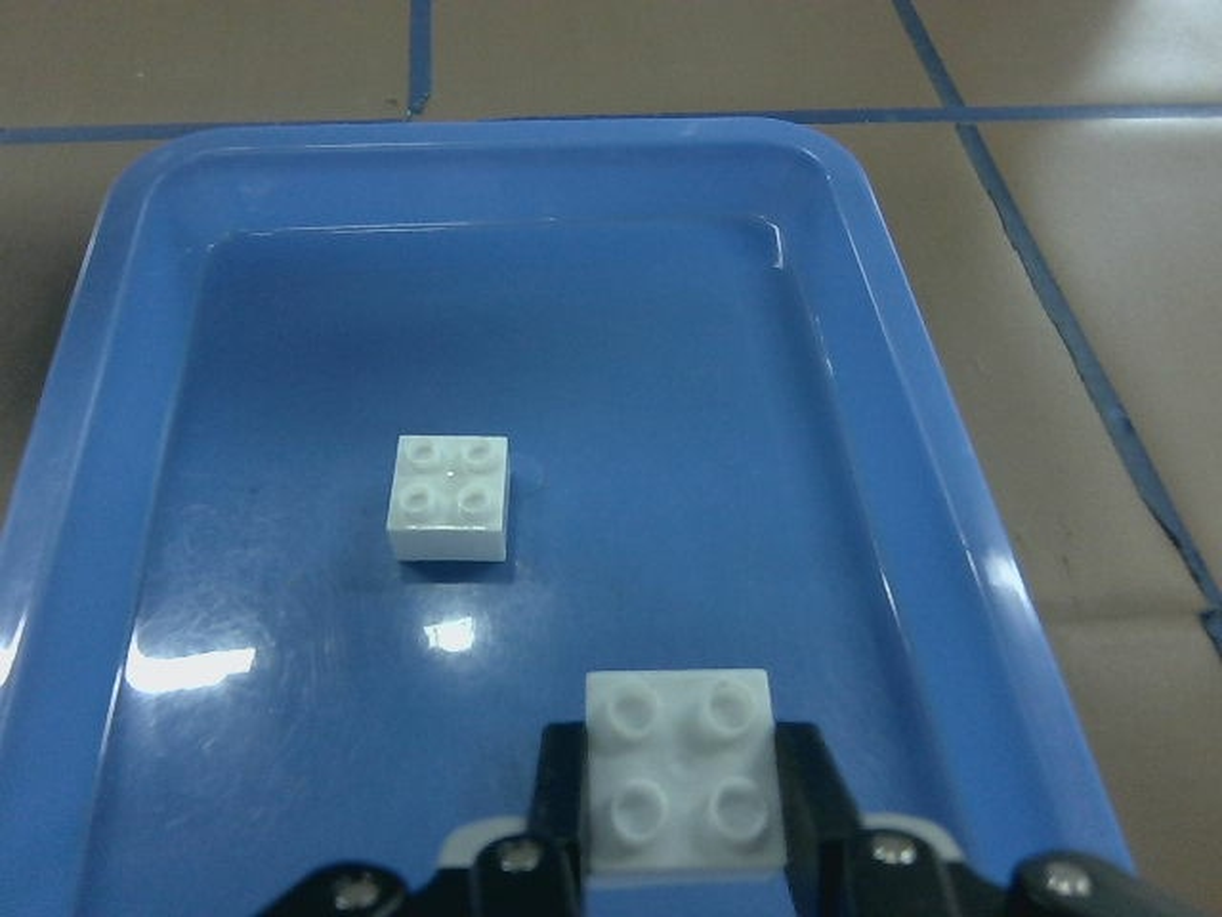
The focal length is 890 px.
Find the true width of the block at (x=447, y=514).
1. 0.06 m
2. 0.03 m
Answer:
2.
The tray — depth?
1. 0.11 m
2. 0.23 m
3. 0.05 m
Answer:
2.
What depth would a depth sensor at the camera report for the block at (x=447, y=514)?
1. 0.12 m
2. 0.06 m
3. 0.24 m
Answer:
3.
